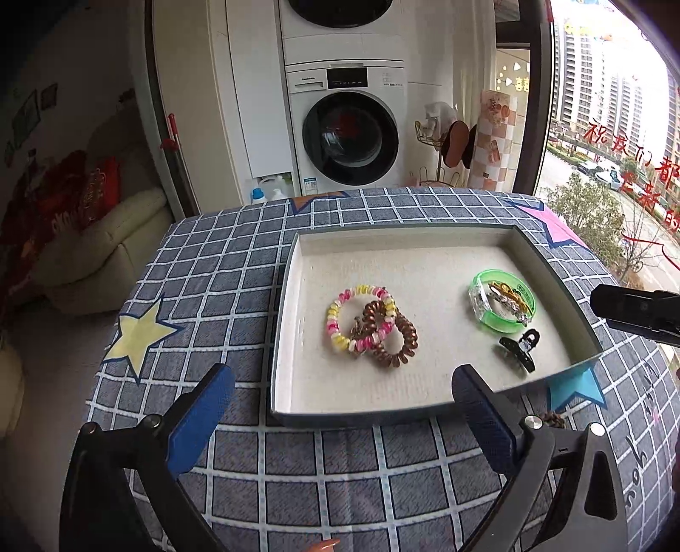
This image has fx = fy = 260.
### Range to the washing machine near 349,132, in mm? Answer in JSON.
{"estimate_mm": 1117}

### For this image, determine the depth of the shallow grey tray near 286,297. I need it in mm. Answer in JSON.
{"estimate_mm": 237}

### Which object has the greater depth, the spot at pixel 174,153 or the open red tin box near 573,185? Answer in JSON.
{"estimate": null}

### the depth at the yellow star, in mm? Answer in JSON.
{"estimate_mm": 245}

